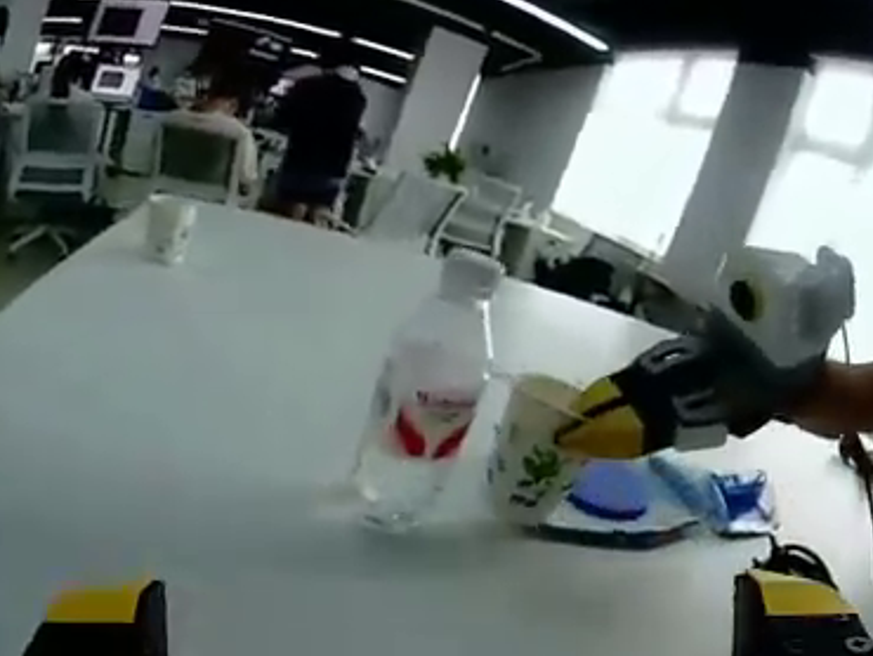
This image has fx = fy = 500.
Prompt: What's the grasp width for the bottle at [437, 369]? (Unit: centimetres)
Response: approximately 5.6 centimetres

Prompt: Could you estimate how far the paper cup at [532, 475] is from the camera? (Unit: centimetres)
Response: approximately 30.6 centimetres

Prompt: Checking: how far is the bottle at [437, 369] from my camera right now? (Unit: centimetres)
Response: approximately 26.0 centimetres

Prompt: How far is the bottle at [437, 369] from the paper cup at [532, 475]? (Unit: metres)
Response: approximately 0.101 metres

